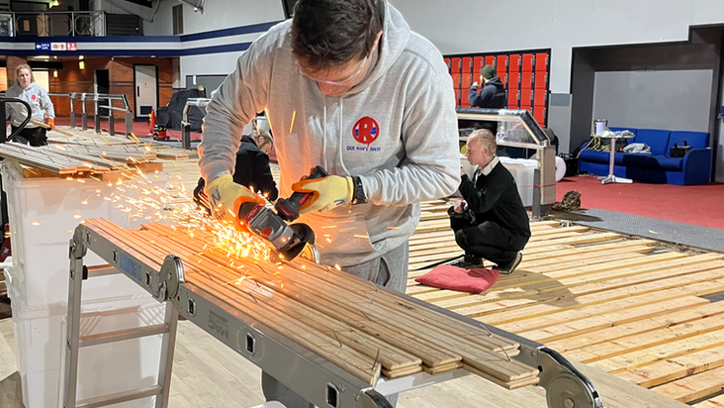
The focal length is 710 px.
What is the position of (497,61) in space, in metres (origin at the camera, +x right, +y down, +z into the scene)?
(2.36, -2.47, 12.55)

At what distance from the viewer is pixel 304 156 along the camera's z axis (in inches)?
77.0

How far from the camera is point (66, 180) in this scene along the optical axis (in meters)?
2.64

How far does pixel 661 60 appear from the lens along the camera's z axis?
10.8 m

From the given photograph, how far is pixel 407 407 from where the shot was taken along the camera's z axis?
2938 millimetres

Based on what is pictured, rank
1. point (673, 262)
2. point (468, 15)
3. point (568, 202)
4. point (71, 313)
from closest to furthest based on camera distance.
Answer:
point (71, 313)
point (673, 262)
point (568, 202)
point (468, 15)

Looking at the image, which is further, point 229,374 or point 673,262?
point 673,262

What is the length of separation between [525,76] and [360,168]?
10780 mm

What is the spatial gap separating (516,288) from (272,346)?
3693 millimetres

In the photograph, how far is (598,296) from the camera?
454cm

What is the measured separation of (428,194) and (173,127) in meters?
14.6

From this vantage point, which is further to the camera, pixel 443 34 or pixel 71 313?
pixel 443 34

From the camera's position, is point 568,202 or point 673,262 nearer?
point 673,262

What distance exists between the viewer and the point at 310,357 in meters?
1.12

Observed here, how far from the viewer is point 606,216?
24.0 feet

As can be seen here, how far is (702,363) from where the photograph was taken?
345 centimetres

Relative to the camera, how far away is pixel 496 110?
7.05 metres

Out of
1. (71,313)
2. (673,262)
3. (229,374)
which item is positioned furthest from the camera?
(673,262)

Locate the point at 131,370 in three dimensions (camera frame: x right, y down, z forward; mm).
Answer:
(-890, 643, 2674)

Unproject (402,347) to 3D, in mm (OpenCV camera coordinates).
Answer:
(67, 243, 1207)

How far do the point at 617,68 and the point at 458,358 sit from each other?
11236 mm

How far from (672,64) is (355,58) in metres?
10.3

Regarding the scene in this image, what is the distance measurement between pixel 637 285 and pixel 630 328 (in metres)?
0.95
